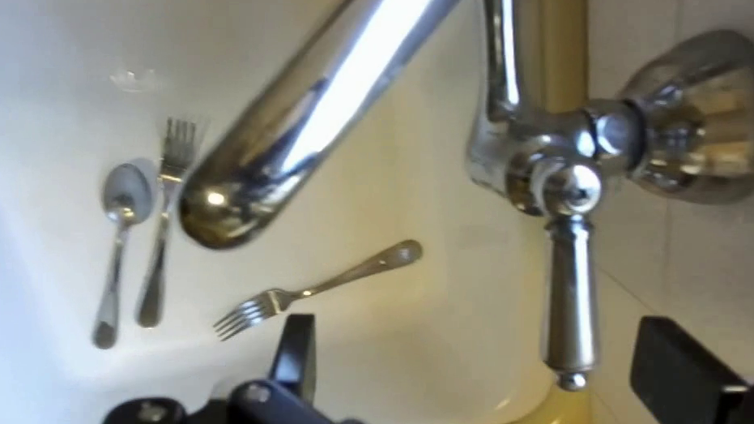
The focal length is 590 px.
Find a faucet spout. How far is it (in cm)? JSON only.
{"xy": [314, 116], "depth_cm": 16.7}
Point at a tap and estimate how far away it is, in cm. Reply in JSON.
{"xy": [526, 147], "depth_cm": 20.5}
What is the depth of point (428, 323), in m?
0.585
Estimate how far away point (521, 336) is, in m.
0.460
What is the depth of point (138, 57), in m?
0.496
